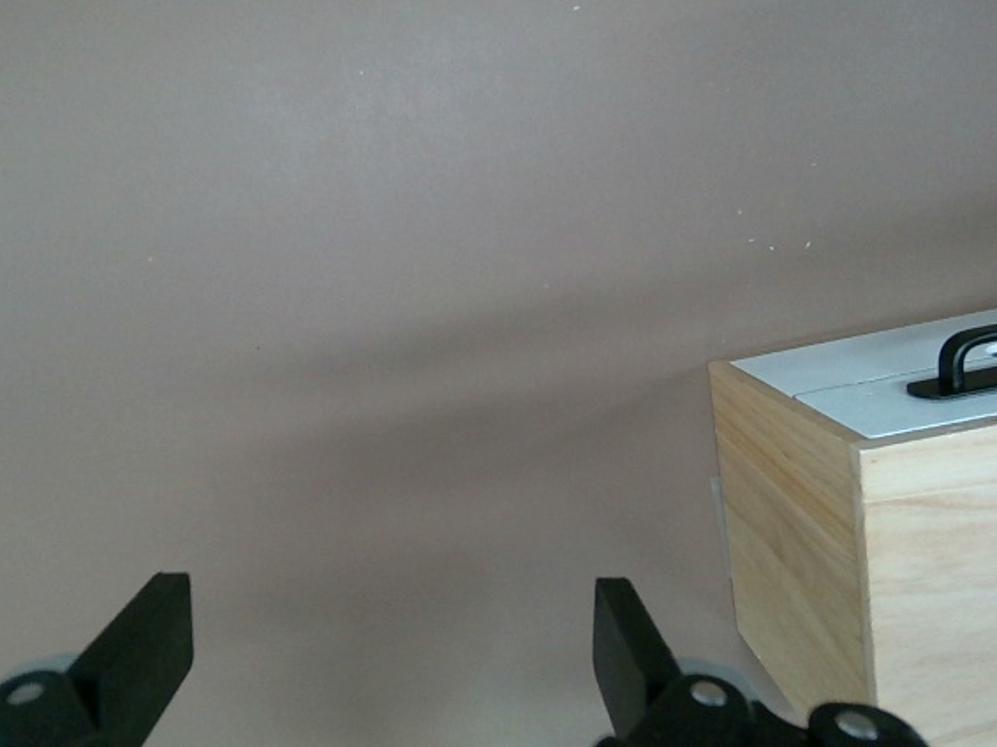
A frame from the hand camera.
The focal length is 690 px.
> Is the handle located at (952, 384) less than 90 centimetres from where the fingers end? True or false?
True
